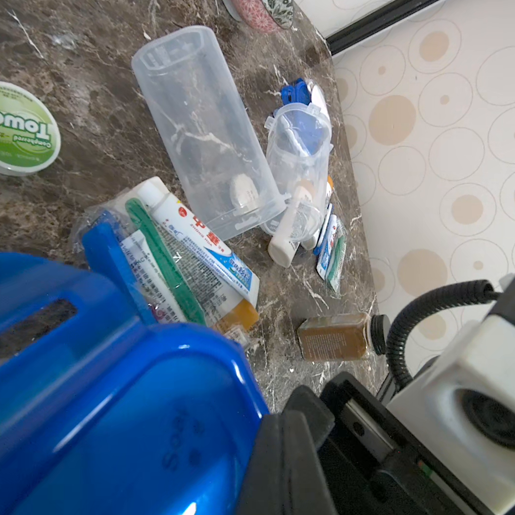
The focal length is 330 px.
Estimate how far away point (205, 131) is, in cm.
25.5
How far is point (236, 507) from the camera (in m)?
0.06
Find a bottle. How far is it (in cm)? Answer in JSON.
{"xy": [337, 337], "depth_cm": 38.5}
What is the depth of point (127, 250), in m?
0.19
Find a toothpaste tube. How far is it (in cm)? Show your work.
Location: (171, 213)
Endpoints: (141, 183), (257, 298)
Size in pixels = √((257 − 141)² + (298 − 183)²) = 163 px
Actual size ≈ 10.5 cm
Depth = focal length × actual size ÷ size in pixels = 330 × 10.5 ÷ 163 = 21.3 cm
